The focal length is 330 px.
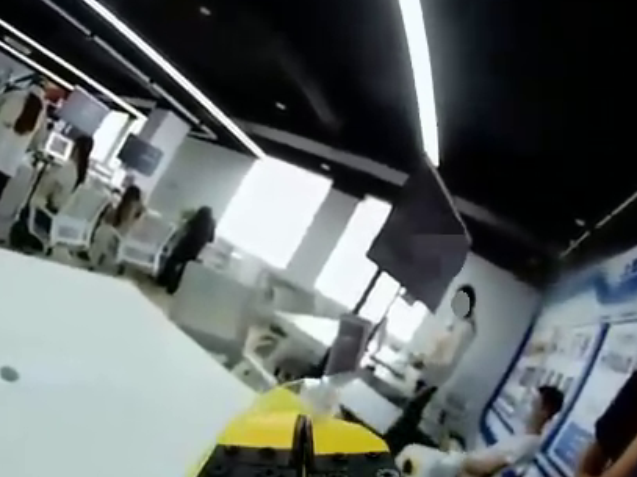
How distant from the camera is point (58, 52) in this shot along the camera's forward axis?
4.132m

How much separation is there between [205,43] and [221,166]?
3.104 meters

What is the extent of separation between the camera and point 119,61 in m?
4.300

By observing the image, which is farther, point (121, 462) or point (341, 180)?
point (341, 180)

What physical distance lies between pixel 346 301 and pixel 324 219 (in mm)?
1372

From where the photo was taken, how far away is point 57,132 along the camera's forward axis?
2.349 metres

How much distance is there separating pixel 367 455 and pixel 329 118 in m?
4.161

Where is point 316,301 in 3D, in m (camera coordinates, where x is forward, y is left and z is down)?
(4.811, 0.020, 0.918)

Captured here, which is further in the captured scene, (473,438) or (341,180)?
(341,180)

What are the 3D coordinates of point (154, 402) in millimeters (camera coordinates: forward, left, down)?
(570, 343, 340)

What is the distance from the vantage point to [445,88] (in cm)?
240.7

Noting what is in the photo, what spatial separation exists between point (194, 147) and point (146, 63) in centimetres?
242.0

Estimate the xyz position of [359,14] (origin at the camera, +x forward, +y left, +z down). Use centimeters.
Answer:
(212.3, -32.7, -173.1)

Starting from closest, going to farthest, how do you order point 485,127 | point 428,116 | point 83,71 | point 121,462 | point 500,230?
point 121,462, point 428,116, point 485,127, point 500,230, point 83,71

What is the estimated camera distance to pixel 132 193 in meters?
3.001

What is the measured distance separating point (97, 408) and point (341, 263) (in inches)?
185.90

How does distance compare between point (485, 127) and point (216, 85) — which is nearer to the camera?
point (485, 127)

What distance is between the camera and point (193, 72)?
4027mm

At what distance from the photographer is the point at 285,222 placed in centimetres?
553.3

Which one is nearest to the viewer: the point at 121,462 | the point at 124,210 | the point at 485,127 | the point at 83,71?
the point at 121,462

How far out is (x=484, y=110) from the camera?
2382mm

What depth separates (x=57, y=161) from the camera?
96.04 inches

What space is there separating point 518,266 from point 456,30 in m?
3.653
